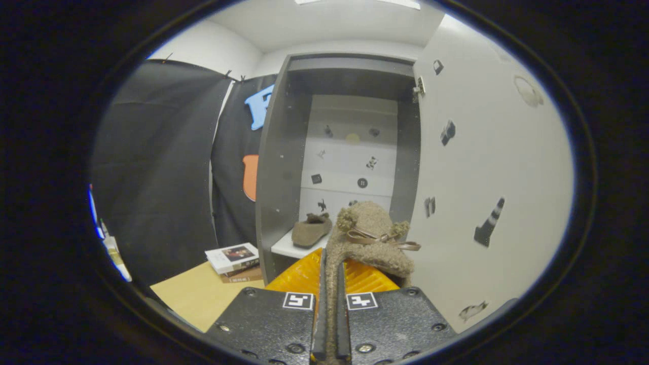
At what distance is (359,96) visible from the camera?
57.2cm

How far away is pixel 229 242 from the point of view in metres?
1.016

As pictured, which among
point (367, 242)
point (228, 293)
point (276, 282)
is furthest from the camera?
point (228, 293)

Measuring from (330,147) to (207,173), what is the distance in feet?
3.027

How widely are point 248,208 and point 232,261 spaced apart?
44.3 cm

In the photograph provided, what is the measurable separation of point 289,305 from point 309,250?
384 millimetres

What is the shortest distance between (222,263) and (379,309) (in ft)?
2.568

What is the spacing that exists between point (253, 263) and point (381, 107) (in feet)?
3.226

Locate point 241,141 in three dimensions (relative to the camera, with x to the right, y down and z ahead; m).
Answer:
(-0.588, -0.363, 0.956)

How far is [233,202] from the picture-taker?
3.197ft

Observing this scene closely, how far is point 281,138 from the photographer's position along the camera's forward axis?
1.333ft

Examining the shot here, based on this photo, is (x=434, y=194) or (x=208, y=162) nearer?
(x=434, y=194)

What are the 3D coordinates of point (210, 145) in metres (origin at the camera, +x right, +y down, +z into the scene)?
(-0.845, -0.357, 0.919)

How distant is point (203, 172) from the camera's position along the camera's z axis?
2.940 feet

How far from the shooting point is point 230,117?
0.962m

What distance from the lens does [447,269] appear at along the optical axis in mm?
149

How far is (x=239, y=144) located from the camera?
0.957m

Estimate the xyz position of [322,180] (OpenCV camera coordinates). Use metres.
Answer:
(-0.026, -0.038, 0.614)

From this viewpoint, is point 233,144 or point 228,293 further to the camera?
point 233,144

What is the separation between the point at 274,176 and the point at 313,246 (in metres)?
0.245

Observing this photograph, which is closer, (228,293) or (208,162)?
(228,293)

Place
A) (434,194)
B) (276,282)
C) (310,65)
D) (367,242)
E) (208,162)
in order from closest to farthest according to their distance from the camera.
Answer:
(276,282), (367,242), (434,194), (310,65), (208,162)

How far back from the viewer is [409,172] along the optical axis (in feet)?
1.387
